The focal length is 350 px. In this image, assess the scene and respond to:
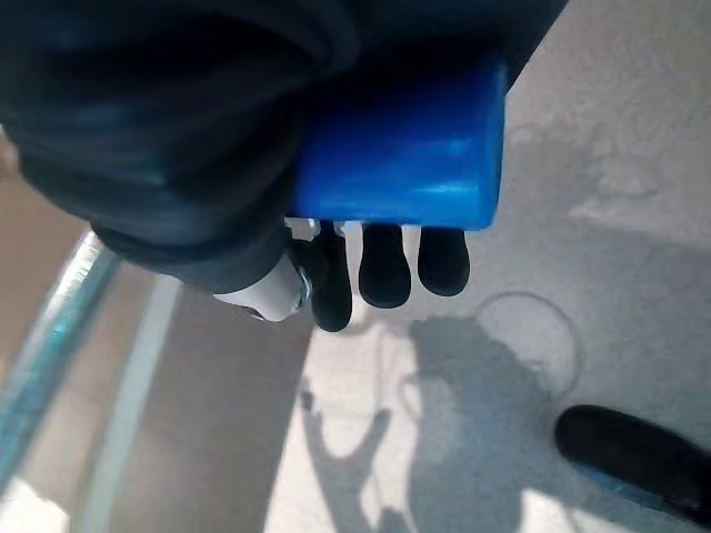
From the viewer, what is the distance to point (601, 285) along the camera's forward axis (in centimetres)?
37.9

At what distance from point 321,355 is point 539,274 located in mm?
276

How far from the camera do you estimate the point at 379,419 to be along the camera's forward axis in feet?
1.368

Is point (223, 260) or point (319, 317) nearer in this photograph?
point (223, 260)

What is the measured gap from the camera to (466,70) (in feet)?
0.230

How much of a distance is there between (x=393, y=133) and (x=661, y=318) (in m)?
0.432

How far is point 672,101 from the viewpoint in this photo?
0.387 m

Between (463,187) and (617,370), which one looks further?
(617,370)

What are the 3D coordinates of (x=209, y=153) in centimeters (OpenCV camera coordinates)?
(-2.2, -2.3, 6.1)

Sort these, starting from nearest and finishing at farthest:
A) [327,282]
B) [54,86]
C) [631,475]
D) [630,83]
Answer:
[54,86], [327,282], [631,475], [630,83]

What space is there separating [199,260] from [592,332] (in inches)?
16.81

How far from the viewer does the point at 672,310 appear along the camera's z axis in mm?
357

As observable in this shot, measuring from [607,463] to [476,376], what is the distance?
0.454 ft

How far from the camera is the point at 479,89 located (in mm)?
69

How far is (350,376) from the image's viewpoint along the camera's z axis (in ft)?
1.434

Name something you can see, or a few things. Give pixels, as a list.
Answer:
- blue handle (400, 157)

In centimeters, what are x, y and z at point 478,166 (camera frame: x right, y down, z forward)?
(2.8, -2.3, 7.0)

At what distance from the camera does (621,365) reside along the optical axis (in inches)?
14.25
